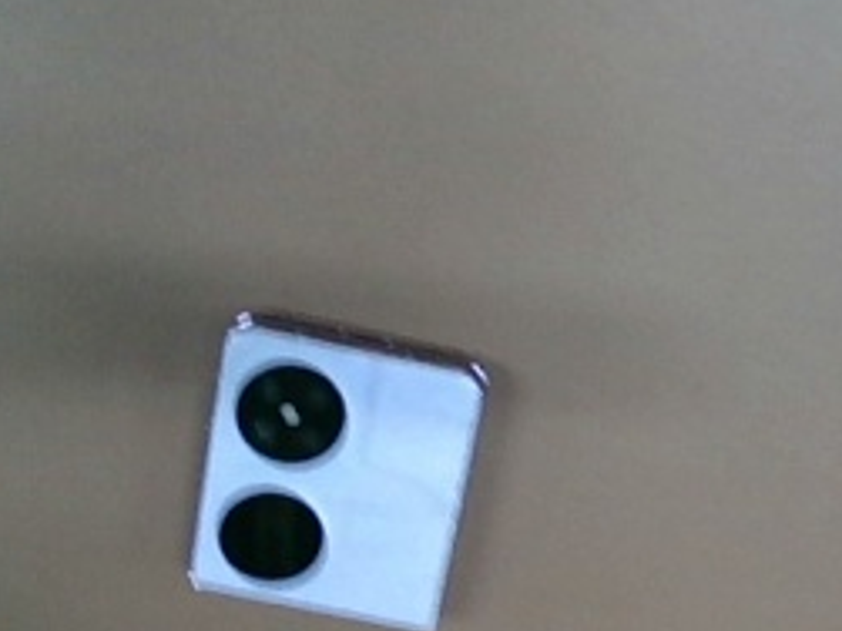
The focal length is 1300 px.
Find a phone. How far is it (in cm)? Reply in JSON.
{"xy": [340, 471], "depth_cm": 37.8}
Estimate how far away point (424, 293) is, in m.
0.377
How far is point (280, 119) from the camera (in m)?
0.362
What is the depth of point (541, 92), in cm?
36.0
